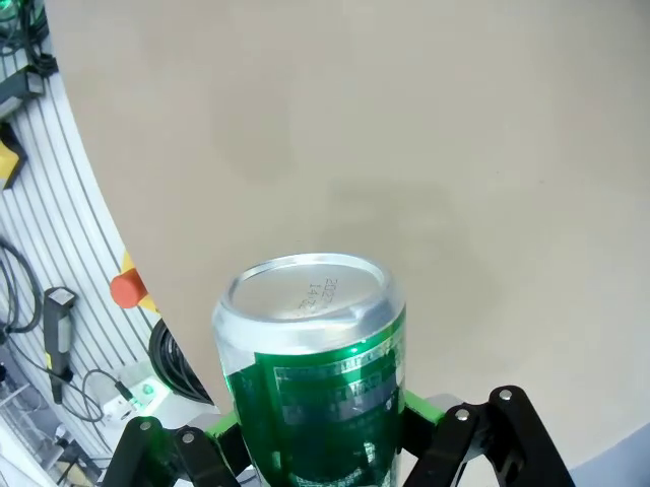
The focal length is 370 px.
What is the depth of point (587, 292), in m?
0.270
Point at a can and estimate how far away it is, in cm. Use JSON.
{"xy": [308, 325], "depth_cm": 8.9}
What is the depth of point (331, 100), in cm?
24.5
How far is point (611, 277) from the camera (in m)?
0.264
